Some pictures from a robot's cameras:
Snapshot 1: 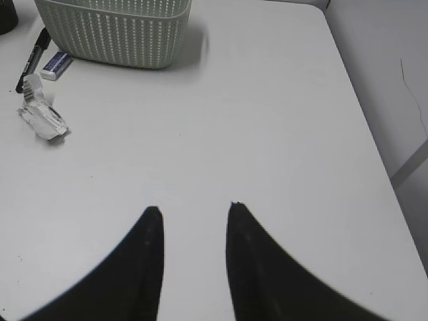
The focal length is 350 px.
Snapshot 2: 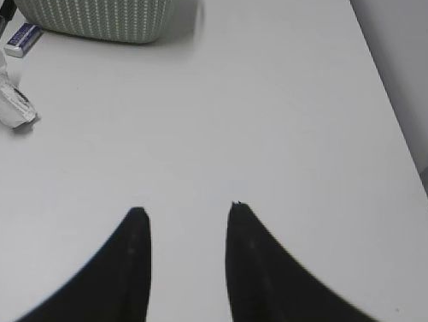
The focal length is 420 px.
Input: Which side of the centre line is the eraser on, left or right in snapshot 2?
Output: left
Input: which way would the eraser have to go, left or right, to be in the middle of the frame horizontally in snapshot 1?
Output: right
